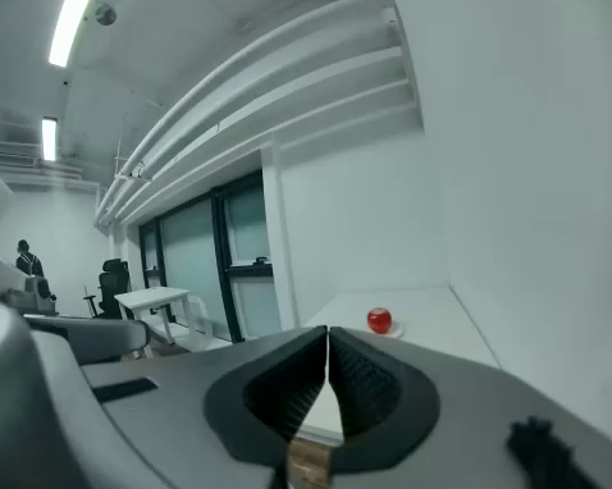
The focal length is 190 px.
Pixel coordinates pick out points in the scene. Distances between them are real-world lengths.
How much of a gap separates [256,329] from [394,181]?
1839 mm

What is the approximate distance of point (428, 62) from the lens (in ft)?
1.351

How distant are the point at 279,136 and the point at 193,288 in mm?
2158

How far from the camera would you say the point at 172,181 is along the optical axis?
2.057 m

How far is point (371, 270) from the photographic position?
3.307 feet

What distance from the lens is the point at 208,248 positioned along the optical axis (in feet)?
7.087

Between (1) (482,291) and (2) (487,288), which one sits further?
(1) (482,291)

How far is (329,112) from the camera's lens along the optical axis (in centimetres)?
106.2

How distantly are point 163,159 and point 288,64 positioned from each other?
145.9 cm

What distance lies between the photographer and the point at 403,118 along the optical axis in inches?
33.58

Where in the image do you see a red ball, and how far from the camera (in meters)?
(379, 321), 0.555 meters

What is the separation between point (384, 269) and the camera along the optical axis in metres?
0.973

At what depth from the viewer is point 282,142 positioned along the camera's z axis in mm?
1245

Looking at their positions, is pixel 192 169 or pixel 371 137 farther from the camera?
pixel 192 169

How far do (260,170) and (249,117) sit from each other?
505 mm

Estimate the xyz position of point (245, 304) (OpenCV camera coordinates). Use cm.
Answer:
(-62.9, 61.3, 194.2)

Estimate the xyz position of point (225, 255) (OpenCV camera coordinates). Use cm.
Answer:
(-83.0, 11.8, 196.0)
